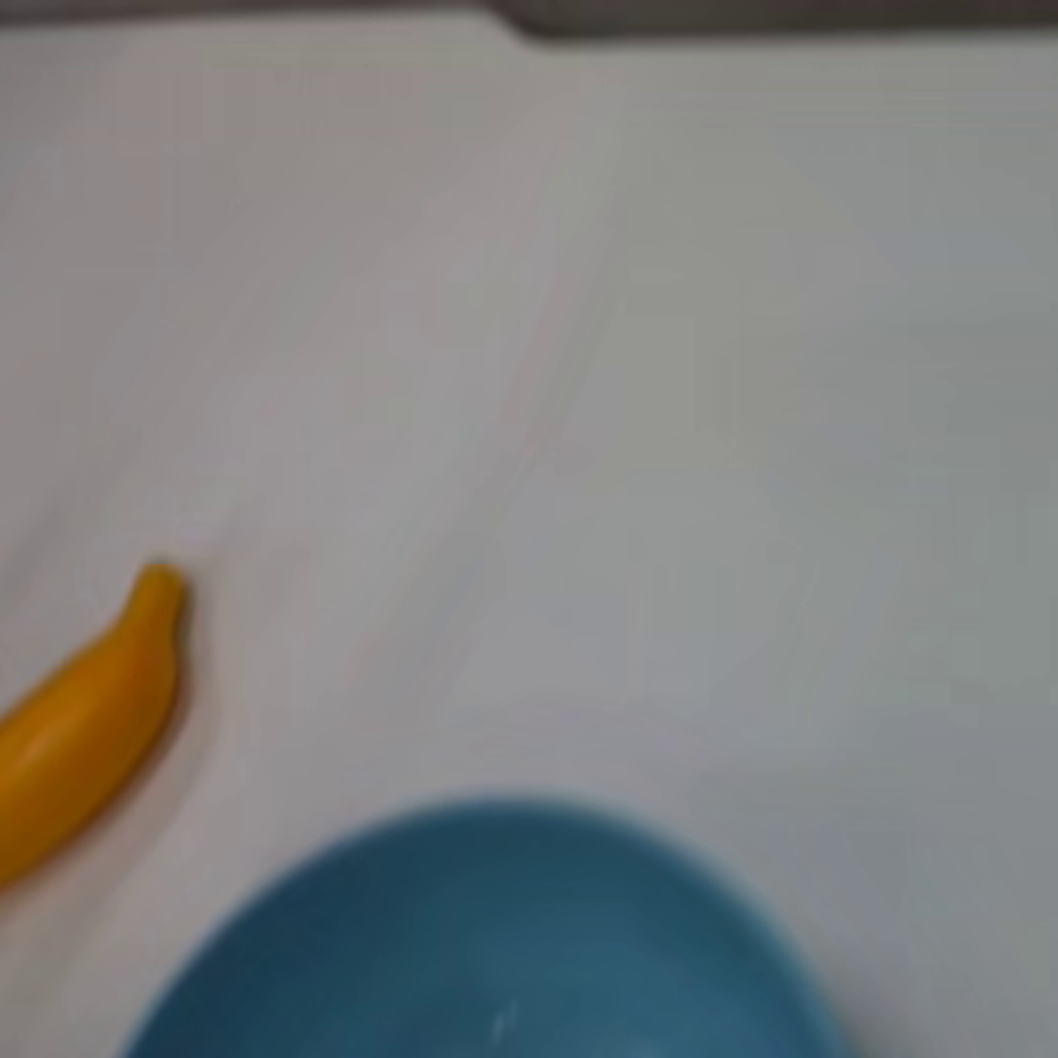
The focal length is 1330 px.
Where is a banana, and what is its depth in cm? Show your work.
Location: (42, 752)
Endpoints: (13, 710), (103, 810)
Size in pixels = √((103 - 13)² + (810 - 710)²) = 135 px
Actual size ≈ 3.6 cm
Distance = focal length × actual size / size in pixels = 1330 × 3.6 / 135 = 35.5 cm
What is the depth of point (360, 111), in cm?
54.1
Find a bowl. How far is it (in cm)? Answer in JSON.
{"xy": [483, 937], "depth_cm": 27.6}
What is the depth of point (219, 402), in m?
0.46
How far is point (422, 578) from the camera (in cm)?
38.1
